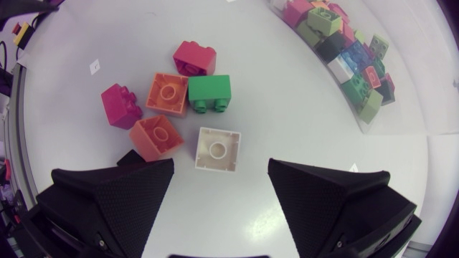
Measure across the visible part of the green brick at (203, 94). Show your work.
Physical size ≈ 3.1 cm
Opposite edges: (189, 95), (230, 93)
Size in pixels = sqrt((230 - 189)^2 + (95 - 93)^2) = 41 px
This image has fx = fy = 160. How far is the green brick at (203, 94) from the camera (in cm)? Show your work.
Distance = focal length * physical size / size in pixels = 160 * 3.1 / 41 = 12.1 cm
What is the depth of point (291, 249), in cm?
12.8
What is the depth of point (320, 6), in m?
0.112
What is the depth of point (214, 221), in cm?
13.0
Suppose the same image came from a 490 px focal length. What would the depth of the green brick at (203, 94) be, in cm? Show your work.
Distance = focal length * physical size / size in pixels = 490 * 3.1 / 41 = 37.0 cm
